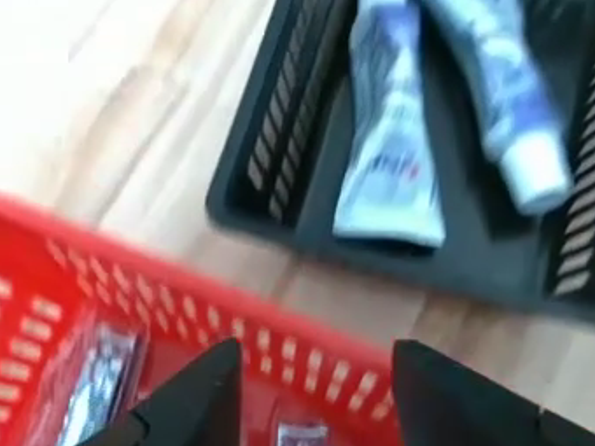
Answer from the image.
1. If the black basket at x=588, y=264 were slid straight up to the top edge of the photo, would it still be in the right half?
yes
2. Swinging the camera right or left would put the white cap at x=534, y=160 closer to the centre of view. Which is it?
right
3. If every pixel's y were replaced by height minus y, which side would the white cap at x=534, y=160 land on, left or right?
right
